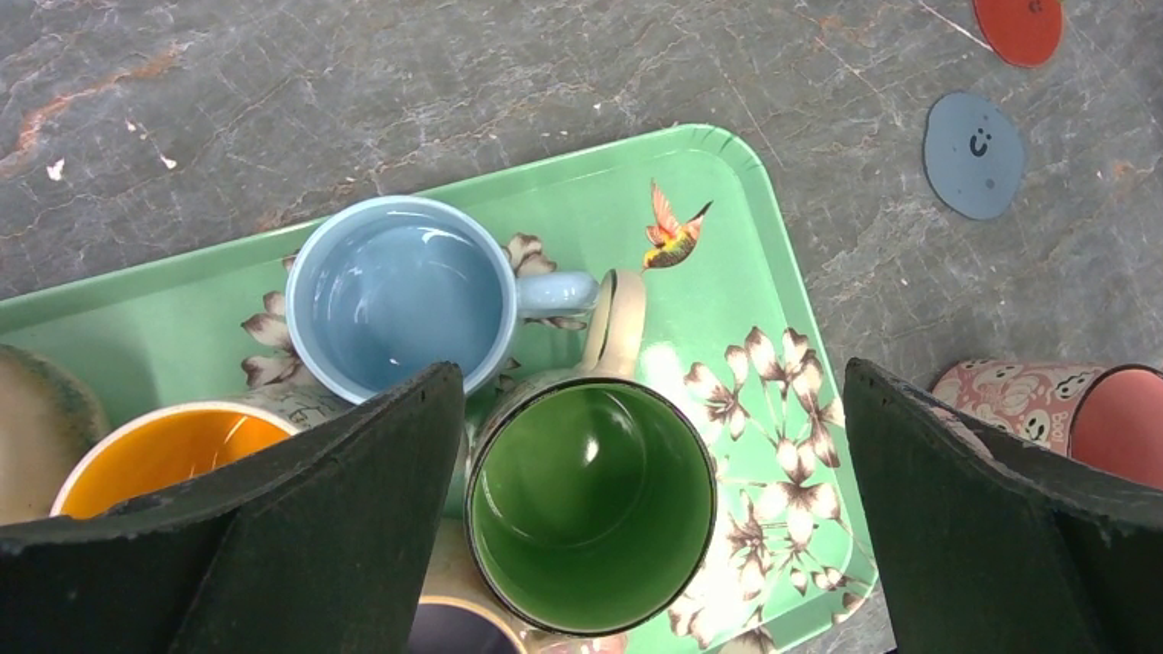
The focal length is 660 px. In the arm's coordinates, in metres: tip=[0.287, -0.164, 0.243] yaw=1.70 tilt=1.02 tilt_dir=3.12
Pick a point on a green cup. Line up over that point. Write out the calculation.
Green cup: at (595, 508)
Where the gripper would land: (578, 369)
Gap right in the picture ≈ 0.021 m
Gap up in the picture ≈ -0.075 m
Picture right, in the arm's axes = (cos(yaw), sin(yaw)) = (cos(1.70), sin(1.70)) = (-0.129, 0.992)
Picture up, in the arm's axes = (-sin(yaw), cos(yaw)) = (-0.992, -0.129)
Move = gap right × picture right + gap up × picture up = 0.021 × (-0.129, 0.992) + (-0.075) × (-0.992, -0.129) = (0.072, 0.031) m
Goal = tip + move = (0.287, -0.164) + (0.072, 0.031) = (0.359, -0.133) m
Distance to move = √(0.072² + 0.031²) = 0.078 m
Lined up already (within 0.02 m)? 0.078 ≥ 0.02, so no
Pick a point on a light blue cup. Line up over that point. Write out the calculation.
Light blue cup: at (399, 295)
Where the gripper would land: (578, 369)
Gap right in the picture ≈ -0.083 m
Gap up in the picture ≈ 0.039 m
Picture right, in the arm's axes = (cos(yaw), sin(yaw)) = (cos(1.70), sin(1.70)) = (-0.129, 0.992)
Picture up, in the arm's axes = (-sin(yaw), cos(yaw)) = (-0.992, -0.129)
Move = gap right × picture right + gap up × picture up = -0.083 × (-0.129, 0.992) + 0.039 × (-0.992, -0.129) = (-0.028, -0.087) m
Goal = tip + move = (0.287, -0.164) + (-0.028, -0.087) = (0.259, -0.251) m
Distance to move = √((-0.028)² + (-0.087)²) = 0.091 m
Lined up already (within 0.02 m)? 0.091 ≥ 0.02, so no
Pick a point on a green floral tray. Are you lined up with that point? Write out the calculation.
Green floral tray: at (734, 211)
Where the gripper would land: (578, 369)
Gap right in the picture ≈ 0.107 m
Gap up in the picture ≈ 0.095 m
Picture right, in the arm's axes = (cos(yaw), sin(yaw)) = (cos(1.70), sin(1.70)) = (-0.129, 0.992)
Picture up, in the arm's axes = (-sin(yaw), cos(yaw)) = (-0.992, -0.129)
Move = gap right × picture right + gap up × picture up = 0.107 × (-0.129, 0.992) + 0.095 × (-0.992, -0.129) = (-0.108, 0.094) m
Goal = tip + move = (0.287, -0.164) + (-0.108, 0.094) = (0.179, -0.070) m
Distance to move = √((-0.108)² + 0.094²) = 0.143 m
Lined up (within 0.02 m)? 0.143 ≥ 0.02, so no
